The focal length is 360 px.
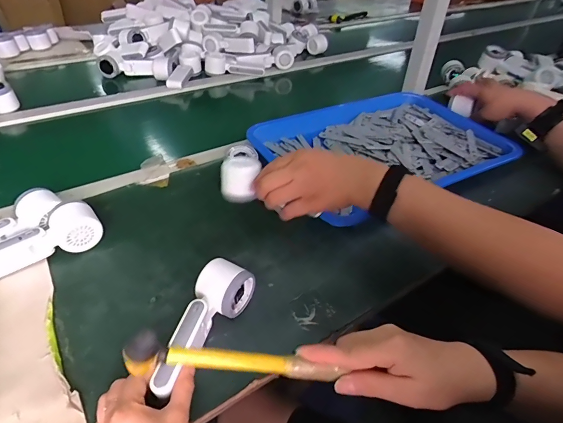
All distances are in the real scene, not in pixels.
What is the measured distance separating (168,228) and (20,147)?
0.540 metres

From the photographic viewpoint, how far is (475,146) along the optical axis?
0.770 m

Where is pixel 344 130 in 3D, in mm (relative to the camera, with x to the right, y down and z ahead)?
(134, -170, 770)

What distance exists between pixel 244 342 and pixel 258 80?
0.860 m

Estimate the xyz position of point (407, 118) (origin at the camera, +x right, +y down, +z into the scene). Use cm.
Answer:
(28.8, -21.4, 83.1)

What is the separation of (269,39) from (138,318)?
0.966 metres

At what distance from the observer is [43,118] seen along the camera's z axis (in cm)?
83.1

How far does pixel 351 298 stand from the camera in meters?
0.477

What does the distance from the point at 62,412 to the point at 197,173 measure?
41.1 cm

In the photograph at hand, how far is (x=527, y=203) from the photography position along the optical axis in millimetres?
691

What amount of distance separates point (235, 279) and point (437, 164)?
477 mm

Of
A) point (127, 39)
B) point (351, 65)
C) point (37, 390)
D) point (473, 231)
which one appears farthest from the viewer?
point (351, 65)

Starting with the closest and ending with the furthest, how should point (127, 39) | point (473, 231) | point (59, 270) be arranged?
point (473, 231), point (59, 270), point (127, 39)

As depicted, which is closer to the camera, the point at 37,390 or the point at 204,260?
the point at 37,390

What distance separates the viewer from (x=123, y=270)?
19.55 inches

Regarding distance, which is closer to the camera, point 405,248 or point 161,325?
point 161,325

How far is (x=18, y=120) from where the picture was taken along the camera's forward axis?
80.8cm

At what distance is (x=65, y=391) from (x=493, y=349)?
419 millimetres

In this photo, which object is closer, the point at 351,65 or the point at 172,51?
the point at 172,51

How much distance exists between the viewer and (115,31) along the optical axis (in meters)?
1.078

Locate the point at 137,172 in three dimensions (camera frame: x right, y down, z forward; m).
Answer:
(-0.263, -0.070, 0.662)

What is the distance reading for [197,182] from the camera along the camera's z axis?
0.644 m

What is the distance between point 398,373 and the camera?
29.2 centimetres
